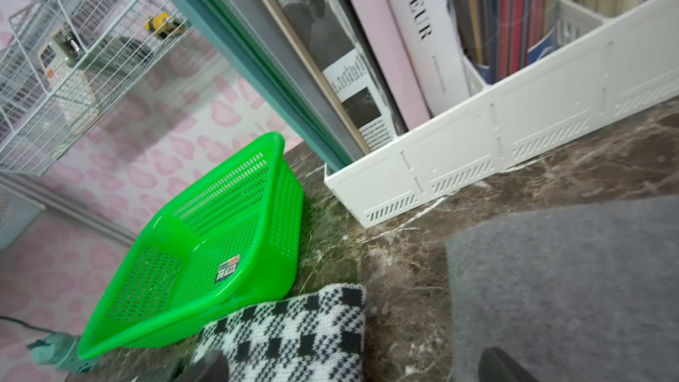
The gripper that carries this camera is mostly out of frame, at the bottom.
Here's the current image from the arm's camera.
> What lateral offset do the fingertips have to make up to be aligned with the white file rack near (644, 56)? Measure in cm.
21.6 cm to the right
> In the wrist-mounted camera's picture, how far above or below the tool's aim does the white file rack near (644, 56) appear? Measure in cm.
10.1 cm up
